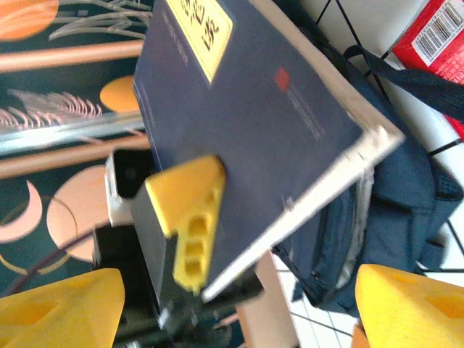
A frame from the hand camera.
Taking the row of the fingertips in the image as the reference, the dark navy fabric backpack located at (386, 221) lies above it.
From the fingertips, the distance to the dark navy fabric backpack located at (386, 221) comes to 20.5 cm.
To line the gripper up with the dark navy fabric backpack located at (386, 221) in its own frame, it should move 13.3 cm right and 7.4 cm down.
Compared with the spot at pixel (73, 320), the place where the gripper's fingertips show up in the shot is higher.
